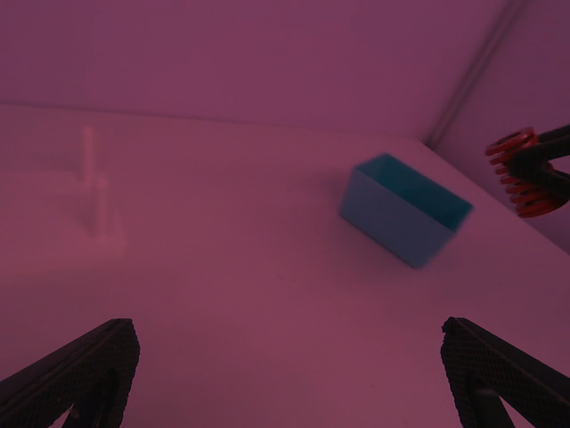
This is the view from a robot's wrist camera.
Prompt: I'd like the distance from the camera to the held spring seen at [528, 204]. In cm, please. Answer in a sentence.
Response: The held spring seen at [528, 204] sits 22.7 cm from the camera.

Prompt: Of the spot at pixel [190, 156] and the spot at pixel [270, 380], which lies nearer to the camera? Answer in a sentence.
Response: Of the spot at pixel [190, 156] and the spot at pixel [270, 380], the camera is closer to the spot at pixel [270, 380].

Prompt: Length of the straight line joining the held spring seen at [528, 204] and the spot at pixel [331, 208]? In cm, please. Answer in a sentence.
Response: Between the held spring seen at [528, 204] and the spot at pixel [331, 208], the distance is 26.7 cm.

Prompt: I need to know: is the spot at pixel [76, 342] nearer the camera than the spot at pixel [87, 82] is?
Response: yes

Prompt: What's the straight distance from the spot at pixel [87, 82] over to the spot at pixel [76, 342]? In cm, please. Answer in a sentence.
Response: The Euclidean distance from the spot at pixel [87, 82] to the spot at pixel [76, 342] measures 48.6 cm.

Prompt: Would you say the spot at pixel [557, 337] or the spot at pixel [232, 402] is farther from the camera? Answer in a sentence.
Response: Ranking the spot at pixel [557, 337] and the spot at pixel [232, 402] by depth, the farther comes out as the spot at pixel [557, 337].

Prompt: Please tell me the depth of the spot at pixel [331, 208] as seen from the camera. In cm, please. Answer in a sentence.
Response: In this image, the depth of the spot at pixel [331, 208] is roughly 47.6 cm.

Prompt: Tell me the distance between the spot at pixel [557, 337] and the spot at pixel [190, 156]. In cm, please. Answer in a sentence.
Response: The Euclidean distance from the spot at pixel [557, 337] to the spot at pixel [190, 156] measures 50.6 cm.

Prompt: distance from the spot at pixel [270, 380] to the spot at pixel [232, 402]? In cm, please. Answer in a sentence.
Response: The estimated distance from the spot at pixel [232, 402] to the spot at pixel [270, 380] is 3.3 cm.

